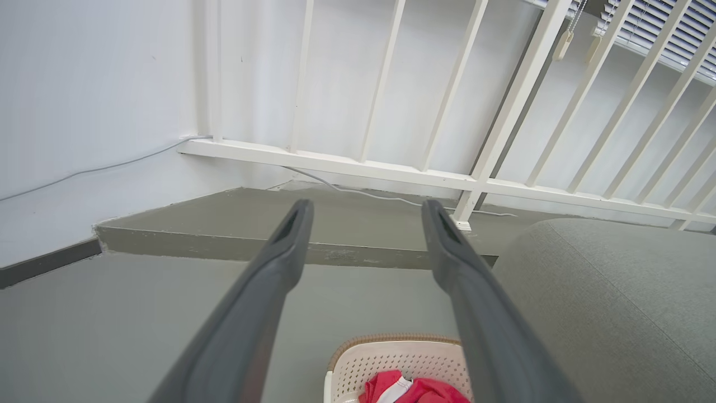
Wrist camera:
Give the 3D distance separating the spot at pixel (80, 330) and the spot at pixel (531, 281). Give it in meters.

0.870

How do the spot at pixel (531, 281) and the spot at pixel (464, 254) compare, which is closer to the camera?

spot at pixel (464, 254)

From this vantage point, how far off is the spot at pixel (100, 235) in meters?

0.610

